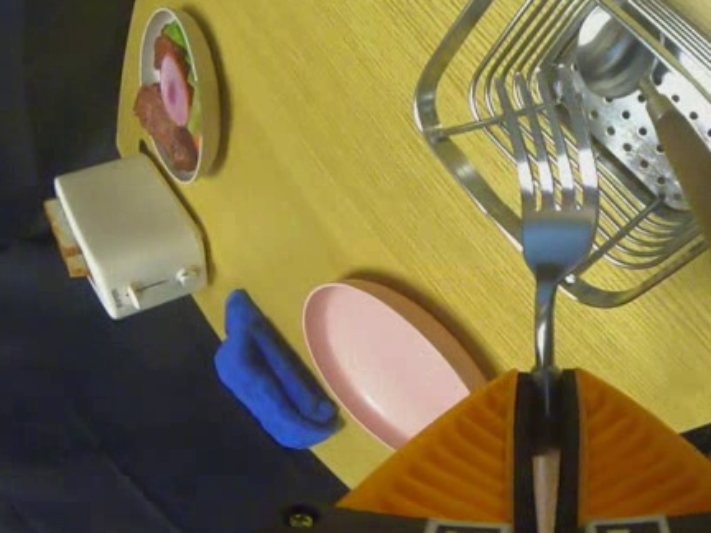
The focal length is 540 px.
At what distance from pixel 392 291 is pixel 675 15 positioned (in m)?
0.276

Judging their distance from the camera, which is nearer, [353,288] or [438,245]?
[438,245]

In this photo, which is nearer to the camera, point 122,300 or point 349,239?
point 349,239

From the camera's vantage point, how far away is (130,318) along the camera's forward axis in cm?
99.9

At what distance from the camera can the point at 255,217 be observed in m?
0.536

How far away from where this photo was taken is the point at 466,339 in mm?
375

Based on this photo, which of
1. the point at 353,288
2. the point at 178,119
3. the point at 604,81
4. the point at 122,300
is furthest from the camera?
the point at 122,300

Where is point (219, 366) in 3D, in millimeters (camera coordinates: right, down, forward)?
(-175, 143, 650)

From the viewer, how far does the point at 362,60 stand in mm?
329

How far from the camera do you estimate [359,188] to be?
1.269 feet

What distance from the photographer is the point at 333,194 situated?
415 millimetres

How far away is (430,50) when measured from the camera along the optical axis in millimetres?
283

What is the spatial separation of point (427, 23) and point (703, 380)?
282 millimetres

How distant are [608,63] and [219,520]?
1.040 meters

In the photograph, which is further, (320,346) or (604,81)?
(320,346)

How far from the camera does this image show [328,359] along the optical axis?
0.497m

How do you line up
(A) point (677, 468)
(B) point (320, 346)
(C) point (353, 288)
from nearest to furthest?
(A) point (677, 468) → (C) point (353, 288) → (B) point (320, 346)

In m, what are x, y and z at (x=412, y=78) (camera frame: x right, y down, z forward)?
(0.030, -0.128, 0.303)

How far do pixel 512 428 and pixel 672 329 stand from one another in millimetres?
187

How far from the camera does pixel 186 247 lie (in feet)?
2.143

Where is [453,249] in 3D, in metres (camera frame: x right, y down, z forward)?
(0.062, -0.013, 0.341)

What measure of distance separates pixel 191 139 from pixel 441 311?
1.191ft

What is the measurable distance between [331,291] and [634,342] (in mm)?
244
